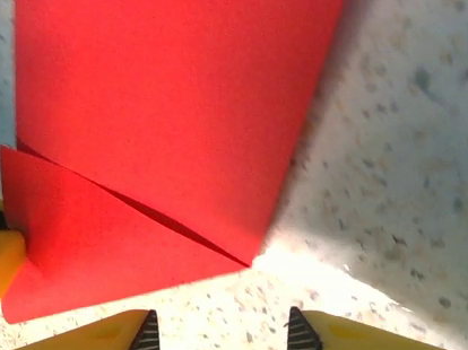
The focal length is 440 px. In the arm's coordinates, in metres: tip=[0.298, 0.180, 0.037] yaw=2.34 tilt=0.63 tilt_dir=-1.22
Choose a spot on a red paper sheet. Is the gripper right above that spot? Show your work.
Red paper sheet: at (176, 12)
Spot straight below the gripper: (283, 278)
Gap right in the image ≈ -0.031 m
Gap up in the image ≈ 0.069 m
Image right, in the arm's axes = (cos(yaw), sin(yaw)) = (cos(2.34), sin(2.34)) = (-0.696, 0.718)
Image up, in the arm's axes = (-sin(yaw), cos(yaw)) = (-0.718, -0.696)
Move = gap right * image right + gap up * image up = -0.031 * (-0.696, 0.718) + 0.069 * (-0.718, -0.696) = (-0.028, -0.070) m
Target = tip + move = (0.298, 0.180) + (-0.028, -0.070) = (0.270, 0.110) m
Length of the move = sqrt((-0.028)^2 + (-0.070)^2) = 0.075 m
Lined up (within 0.02 m)? 0.075 >= 0.02, so no
